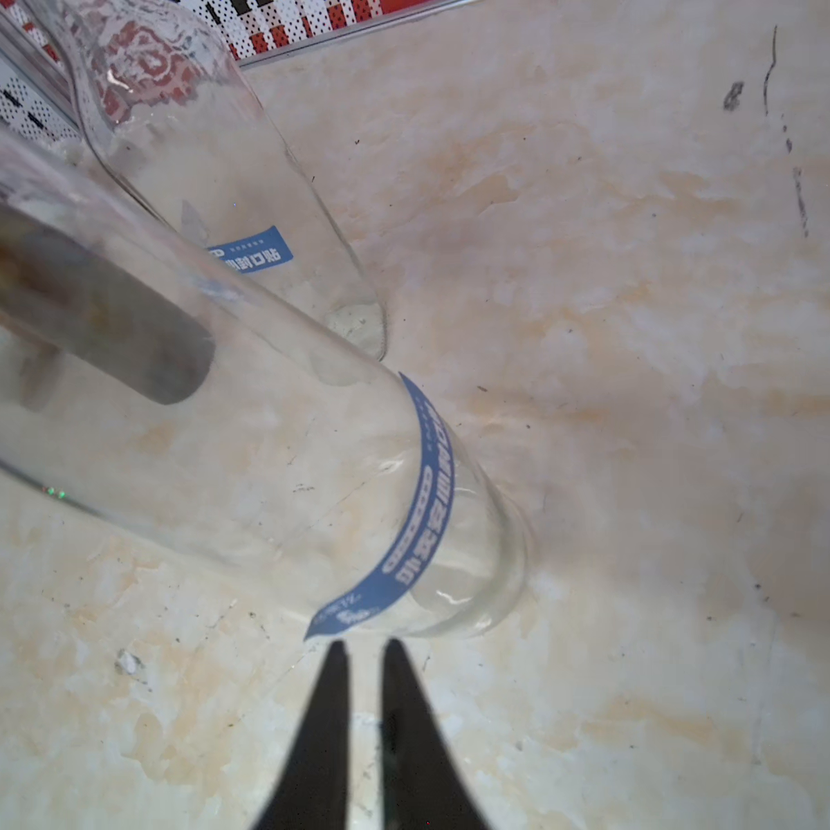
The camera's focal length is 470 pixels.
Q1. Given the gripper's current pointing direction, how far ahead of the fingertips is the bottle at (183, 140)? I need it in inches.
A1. Roughly 5.4 in.

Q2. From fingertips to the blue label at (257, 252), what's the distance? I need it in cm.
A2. Roughly 17.6 cm.

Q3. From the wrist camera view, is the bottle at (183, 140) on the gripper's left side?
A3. Yes.

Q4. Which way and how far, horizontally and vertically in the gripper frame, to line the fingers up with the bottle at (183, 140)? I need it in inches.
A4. Left 2.6 in, then up 3.7 in.

